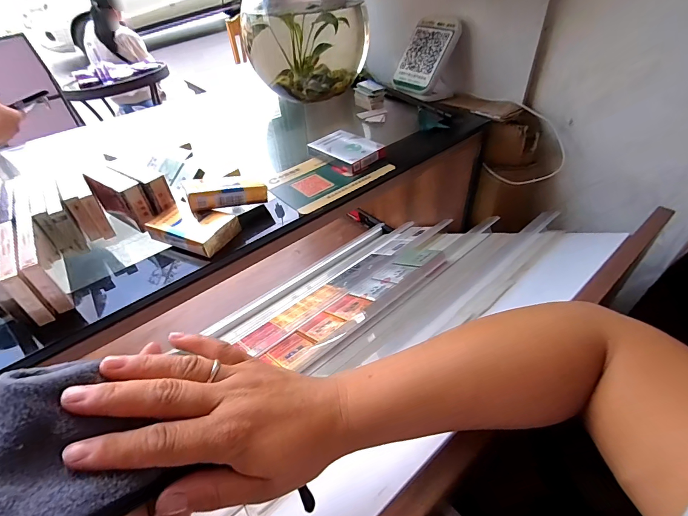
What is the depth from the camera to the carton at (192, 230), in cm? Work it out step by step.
Edges: (153, 218), (232, 239)
Physical size across the line of sight ≈ 8.8 cm
Size in the image = √((232 - 153)² + (239 - 218)²) = 82 px
Focal length ≈ 360 px
Depth = focal length · physical size / size in the image = 360 · 8.8 / 82 = 38.6 cm
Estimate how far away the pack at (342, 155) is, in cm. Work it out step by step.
Edges: (307, 144), (385, 154)
Physical size across the line of sight ≈ 11.2 cm
Size in the image = √((385 - 307)² + (154 - 144)²) = 79 px
Depth = focal length · physical size / size in the image = 360 · 11.2 / 79 = 51.0 cm
